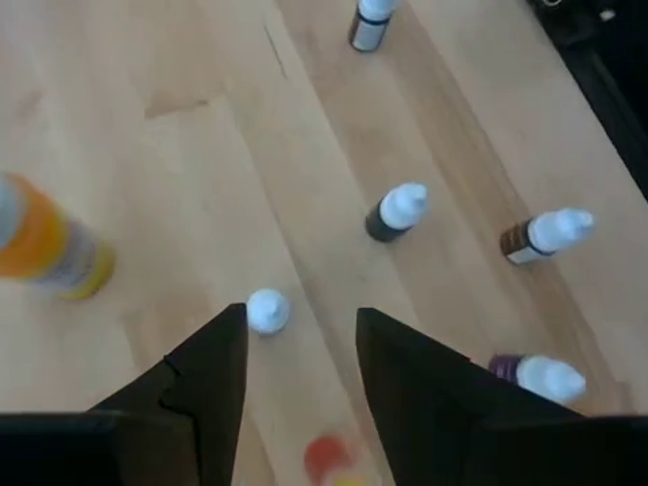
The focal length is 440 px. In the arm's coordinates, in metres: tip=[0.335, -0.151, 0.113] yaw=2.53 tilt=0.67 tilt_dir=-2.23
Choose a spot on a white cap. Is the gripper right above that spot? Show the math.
White cap: at (266, 303)
Going straight down, the gripper lands at: (278, 356)
Offset right in the picture ≈ -0.006 m
Offset up in the picture ≈ 0.019 m
Picture right, in the arm's axes = (cos(yaw), sin(yaw)) = (cos(2.53), sin(2.53)) = (-0.819, 0.574)
Picture up, in the arm's axes = (-sin(yaw), cos(yaw)) = (-0.574, -0.819)
Move = offset right · picture right + offset up · picture up = -0.006 · (-0.819, 0.574) + 0.019 · (-0.574, -0.819) = (-0.006, -0.019) m
Target = tip + move = (0.335, -0.151) + (-0.006, -0.019) = (0.329, -0.170) m
Distance to move = √((-0.006)² + (-0.019)²) = 0.01992 m
Lined up (within 0.02 m)? 0.01992 < 0.02, so yes
